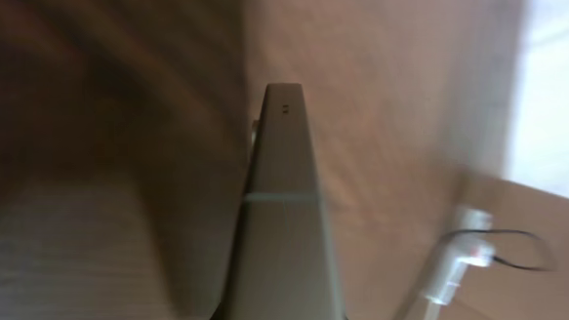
Seen from the camera, pixel <295, 74> lies at a depth of 13.7 cm.
The depth at pixel <363, 266> is 29.0 cm.
As the crow flies, pixel <363, 266> to pixel <295, 74> is 21.5 cm.
The depth at pixel <344, 82> is 16.7 cm.
The vector from pixel <121, 110> to pixel <168, 175> has a length of 2.7 cm.
The distance from the camera to pixel <236, 108> is 11.9 cm.
The distance from pixel <344, 82> to pixel <236, 108> is 7.2 cm.
